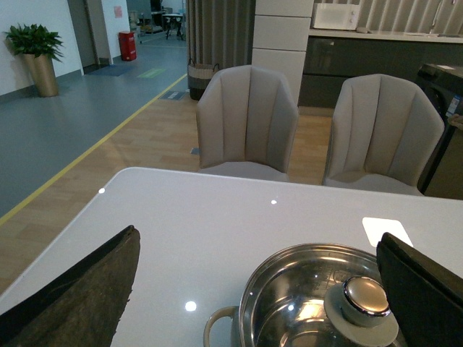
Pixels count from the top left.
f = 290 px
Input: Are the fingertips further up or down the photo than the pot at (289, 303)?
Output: Up
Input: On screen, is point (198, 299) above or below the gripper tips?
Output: Below
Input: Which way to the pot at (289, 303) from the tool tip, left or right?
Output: Right
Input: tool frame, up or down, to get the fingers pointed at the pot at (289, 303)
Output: Down
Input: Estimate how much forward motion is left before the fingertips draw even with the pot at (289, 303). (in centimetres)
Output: 17.3 centimetres
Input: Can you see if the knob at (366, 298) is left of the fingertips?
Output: No
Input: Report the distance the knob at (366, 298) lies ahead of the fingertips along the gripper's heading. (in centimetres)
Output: 9.5 centimetres
